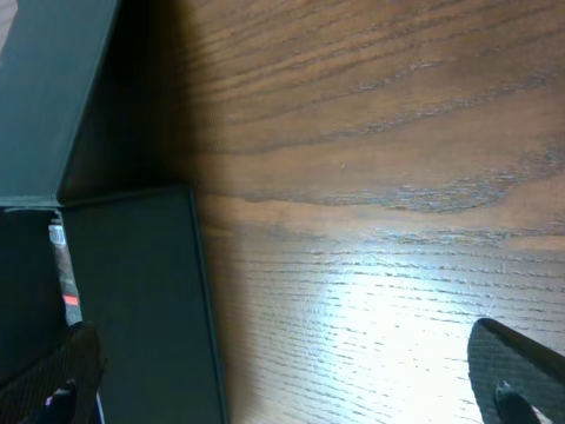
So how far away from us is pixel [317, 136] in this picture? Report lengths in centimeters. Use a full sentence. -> The estimated depth of pixel [317, 136] from the camera is 17.9 centimeters.
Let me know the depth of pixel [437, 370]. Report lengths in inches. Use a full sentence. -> Pixel [437, 370] has a depth from the camera of 6.5 inches.
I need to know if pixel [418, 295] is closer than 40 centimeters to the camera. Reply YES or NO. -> YES
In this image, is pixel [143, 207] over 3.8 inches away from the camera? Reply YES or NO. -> YES
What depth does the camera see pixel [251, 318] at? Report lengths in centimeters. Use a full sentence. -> The estimated depth of pixel [251, 318] from the camera is 23.0 centimeters.
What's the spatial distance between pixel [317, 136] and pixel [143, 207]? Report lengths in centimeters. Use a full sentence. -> The actual distance between pixel [317, 136] and pixel [143, 207] is close to 10.7 centimeters.
